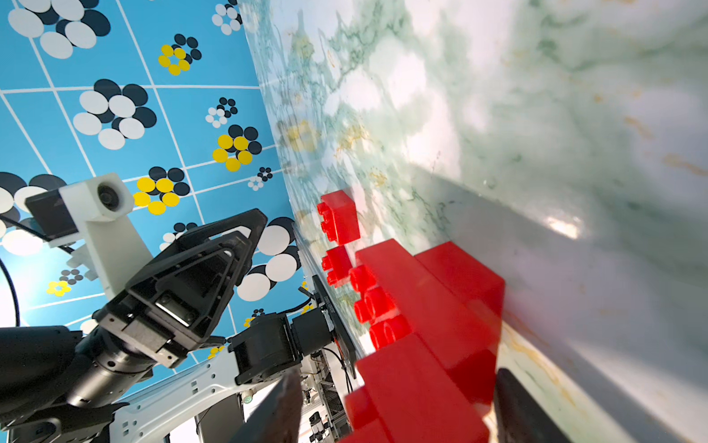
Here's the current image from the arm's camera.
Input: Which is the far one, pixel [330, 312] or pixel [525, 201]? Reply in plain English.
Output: Pixel [330, 312] is the more distant one.
